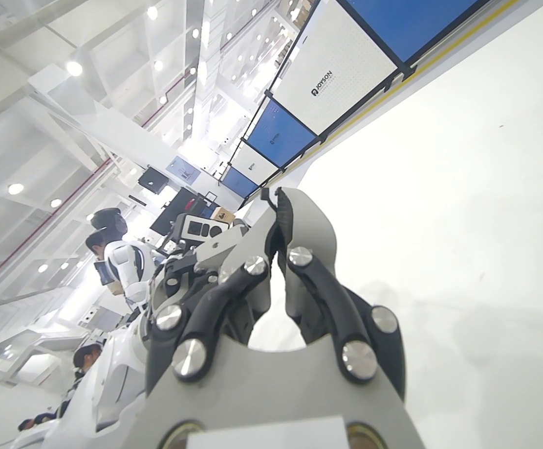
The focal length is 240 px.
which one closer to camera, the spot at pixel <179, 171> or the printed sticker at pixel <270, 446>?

The printed sticker at pixel <270, 446>.

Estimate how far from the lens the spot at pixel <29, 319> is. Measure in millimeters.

Roughly 5806 mm.

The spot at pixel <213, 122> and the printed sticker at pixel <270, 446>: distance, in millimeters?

Roughly 7010 mm.

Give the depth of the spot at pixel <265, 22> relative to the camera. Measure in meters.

Roughly 5.489 m.

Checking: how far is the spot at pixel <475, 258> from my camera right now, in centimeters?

Roughly 18.0 cm.

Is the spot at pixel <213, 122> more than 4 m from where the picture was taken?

Yes.

